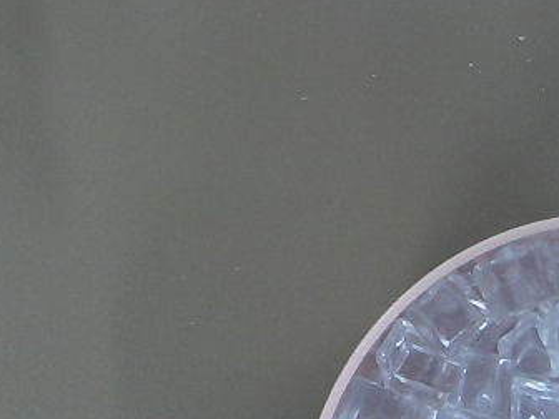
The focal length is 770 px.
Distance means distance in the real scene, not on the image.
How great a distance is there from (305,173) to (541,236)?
0.382 ft

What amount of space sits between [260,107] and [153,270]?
85 millimetres

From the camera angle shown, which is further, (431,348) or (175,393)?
(175,393)

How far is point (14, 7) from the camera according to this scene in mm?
341

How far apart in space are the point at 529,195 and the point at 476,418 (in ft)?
0.346

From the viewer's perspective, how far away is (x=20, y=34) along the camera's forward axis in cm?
34.1

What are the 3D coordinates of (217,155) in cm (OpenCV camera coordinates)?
(-2.7, -2.4, 33.9)

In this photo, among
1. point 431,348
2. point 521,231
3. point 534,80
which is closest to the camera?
point 521,231

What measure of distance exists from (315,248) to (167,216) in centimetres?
6.6

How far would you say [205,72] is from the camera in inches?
13.32

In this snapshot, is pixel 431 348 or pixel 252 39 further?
pixel 252 39

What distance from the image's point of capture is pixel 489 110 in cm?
33.4

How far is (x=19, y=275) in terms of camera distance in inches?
13.51

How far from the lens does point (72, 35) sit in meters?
0.340

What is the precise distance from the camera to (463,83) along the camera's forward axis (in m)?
0.334

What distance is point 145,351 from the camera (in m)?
0.342

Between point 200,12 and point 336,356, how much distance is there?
16.2 cm

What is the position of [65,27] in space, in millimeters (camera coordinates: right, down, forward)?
(-94, -80, 340)

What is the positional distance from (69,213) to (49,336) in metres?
0.054

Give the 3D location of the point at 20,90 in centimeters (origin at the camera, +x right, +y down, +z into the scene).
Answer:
(-11.3, -5.2, 34.2)

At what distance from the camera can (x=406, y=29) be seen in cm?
33.4

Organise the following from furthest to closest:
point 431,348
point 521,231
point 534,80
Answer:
point 534,80 → point 431,348 → point 521,231

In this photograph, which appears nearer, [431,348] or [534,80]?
[431,348]
